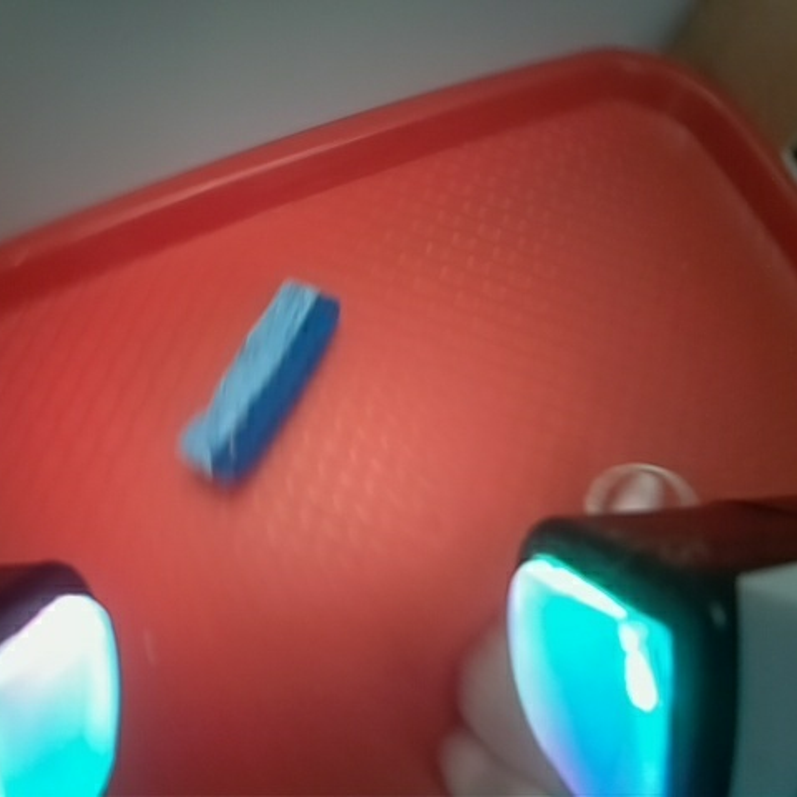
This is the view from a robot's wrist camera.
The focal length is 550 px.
* **the blue sponge camera distance:** 17.9 centimeters
* **the blue sponge maximum length:** 7.3 centimeters
* **gripper opening for the blue sponge:** 2.5 centimeters
